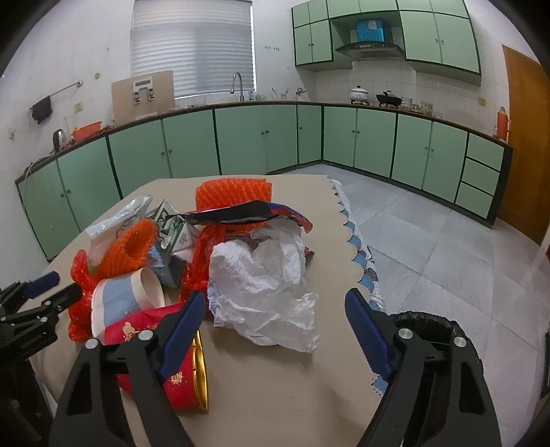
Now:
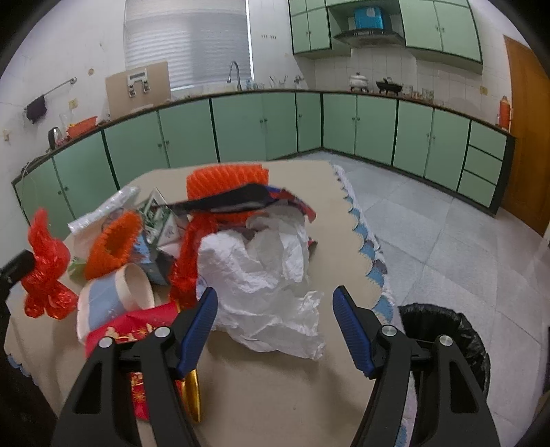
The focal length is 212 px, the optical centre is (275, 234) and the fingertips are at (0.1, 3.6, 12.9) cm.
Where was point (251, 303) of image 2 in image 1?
[255, 302]
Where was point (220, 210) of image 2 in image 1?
[228, 221]
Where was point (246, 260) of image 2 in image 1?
[252, 265]
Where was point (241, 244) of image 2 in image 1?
[247, 252]
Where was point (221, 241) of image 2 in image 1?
[230, 249]
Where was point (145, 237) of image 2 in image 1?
[159, 243]
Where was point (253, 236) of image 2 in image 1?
[257, 245]
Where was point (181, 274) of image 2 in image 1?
[193, 277]
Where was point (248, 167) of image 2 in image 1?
[253, 181]
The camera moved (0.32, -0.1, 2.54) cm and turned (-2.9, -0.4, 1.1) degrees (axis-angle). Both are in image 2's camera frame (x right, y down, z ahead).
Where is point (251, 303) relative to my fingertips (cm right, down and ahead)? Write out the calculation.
Same point in image 1: (255, 302)
Lens distortion: small
Without the rotation = (255, 302) rotated by (2.9, 0.4, -1.1) degrees = (258, 291)
Disparity in y = 291 - 303 = -12 px
Pixels from centre = 291 - 234 = 57 px
Depth = (focal length * move down - pixels from centre * move ahead) / disparity = (212 * (-0.1) - 57 * 2.54) / (-12) = (-21.2 - 144.78) / (-12) = -165.98 / (-12) = 13.8 cm
Right of the camera ≈ -1.6 cm
Down from the camera ≈ 4.7 cm
Offset = (right, down, depth) - fingertips = (-1.6, 4.7, 13.8) - (0.1, 3.6, 12.9) = (-1.7, 1.1, 0.9) cm
Between the fingers? maybe
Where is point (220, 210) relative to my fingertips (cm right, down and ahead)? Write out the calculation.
Same point in image 1: (228, 221)
Lens distortion: too large to triangulate
Depth ≈ 16.0 cm
Right of the camera ≈ -4.3 cm
Down from the camera ≈ -1.9 cm
Offset = (right, down, depth) - fingertips = (-4.3, -1.9, 16.0) - (0.1, 3.6, 12.9) = (-4.4, -5.5, 3.1) cm
Between the fingers? no
